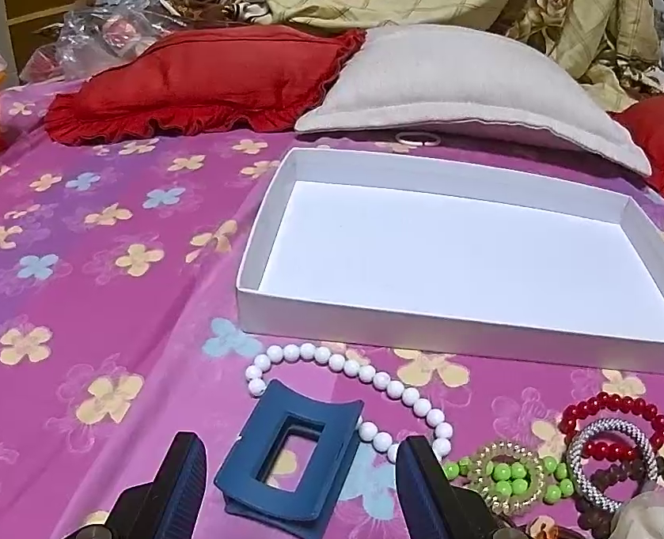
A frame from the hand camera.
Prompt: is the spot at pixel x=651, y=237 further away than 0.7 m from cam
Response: No

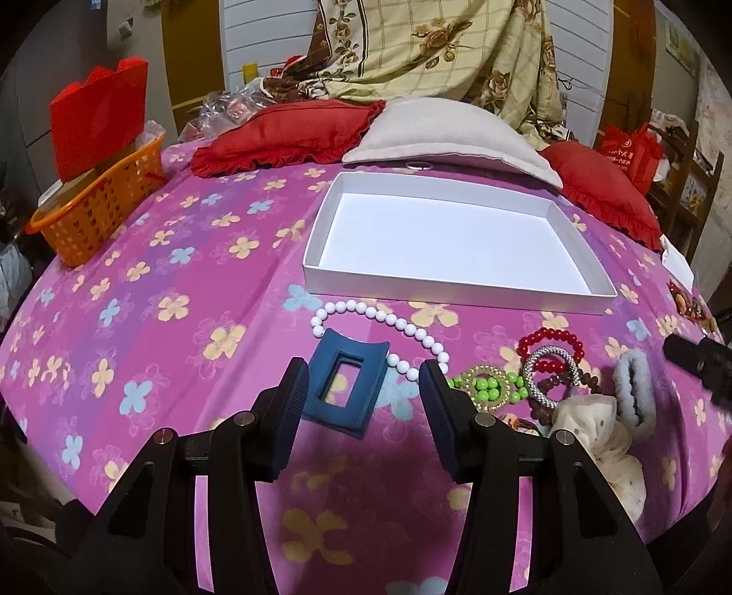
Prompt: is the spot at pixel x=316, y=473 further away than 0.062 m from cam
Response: Yes

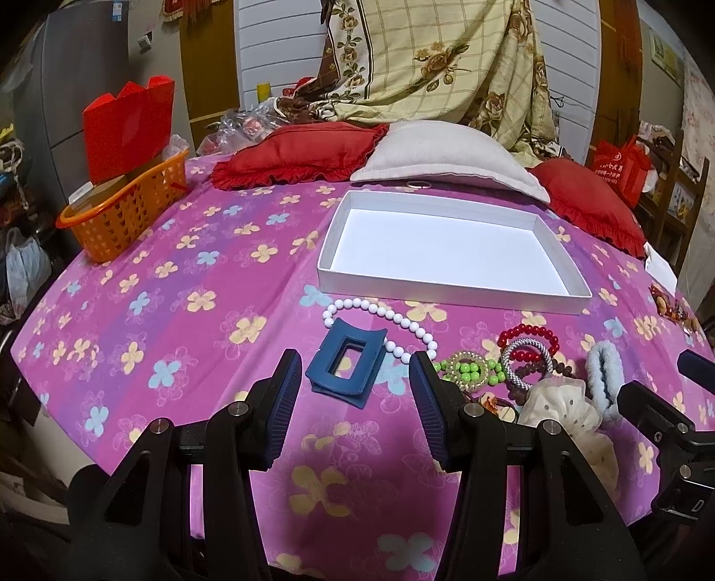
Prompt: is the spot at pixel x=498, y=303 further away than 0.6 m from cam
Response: No

